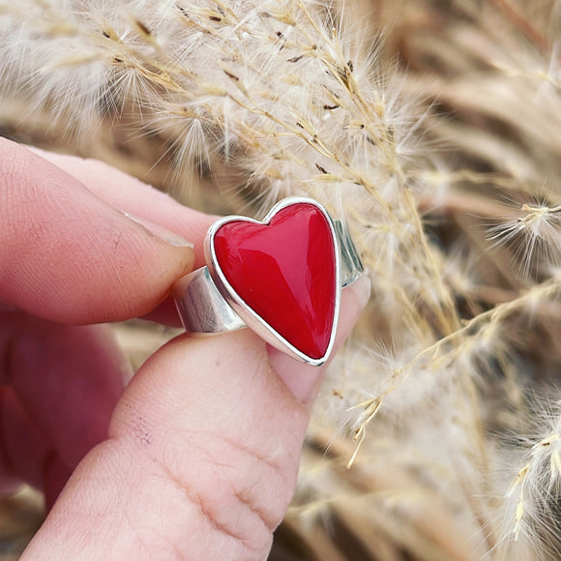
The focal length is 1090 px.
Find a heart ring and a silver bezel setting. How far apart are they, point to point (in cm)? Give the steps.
Heart ring: pixel (274, 279), depth ≈ 12.2 cm
Silver bezel setting: pixel (249, 310), depth ≈ 12.2 cm
Difference in the image plane ≈ 0.5 cm
Depth difference = 12.2 - 12.2 = 0.0 cm
Total distance = √(difference in the image plane² + depth difference²) = √(0.5² + 0.0²) = 0.5 cm
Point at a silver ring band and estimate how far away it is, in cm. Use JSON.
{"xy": [218, 298], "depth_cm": 12.6}
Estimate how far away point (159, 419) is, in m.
0.13
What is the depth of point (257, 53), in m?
0.13
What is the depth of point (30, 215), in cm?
12.5
